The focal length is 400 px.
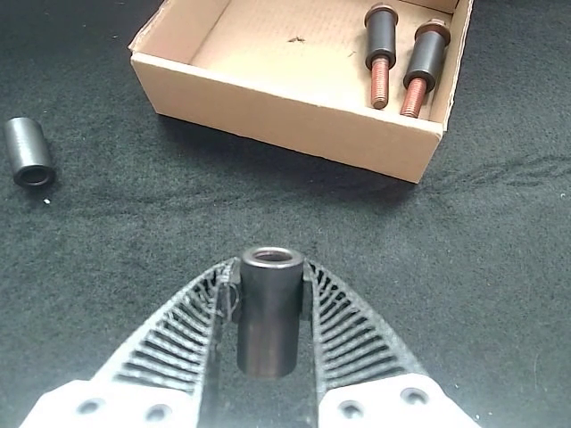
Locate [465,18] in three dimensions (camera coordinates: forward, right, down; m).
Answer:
(0.241, 0.108, -0.112)

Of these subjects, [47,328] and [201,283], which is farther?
[47,328]

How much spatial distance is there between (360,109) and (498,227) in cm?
9.1

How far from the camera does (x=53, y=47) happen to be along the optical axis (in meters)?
0.275

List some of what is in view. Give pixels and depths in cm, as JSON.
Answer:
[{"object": "box", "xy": [285, 116], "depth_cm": 20.7}, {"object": "dark sleeve", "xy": [270, 311], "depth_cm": 11.8}]

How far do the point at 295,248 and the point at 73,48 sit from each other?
208mm

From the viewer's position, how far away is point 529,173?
219 millimetres

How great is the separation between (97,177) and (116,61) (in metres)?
0.092

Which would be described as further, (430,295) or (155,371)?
(430,295)

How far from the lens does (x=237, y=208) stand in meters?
0.213

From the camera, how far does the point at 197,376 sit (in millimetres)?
84

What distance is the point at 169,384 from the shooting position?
0.270ft

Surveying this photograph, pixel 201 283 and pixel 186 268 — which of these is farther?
pixel 186 268

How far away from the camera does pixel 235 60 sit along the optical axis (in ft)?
0.848

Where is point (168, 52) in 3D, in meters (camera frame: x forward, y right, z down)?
(0.230, -0.065, -0.088)

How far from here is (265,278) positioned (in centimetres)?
11.6

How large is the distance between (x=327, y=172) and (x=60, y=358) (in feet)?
0.510

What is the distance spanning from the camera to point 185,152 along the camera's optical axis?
230mm
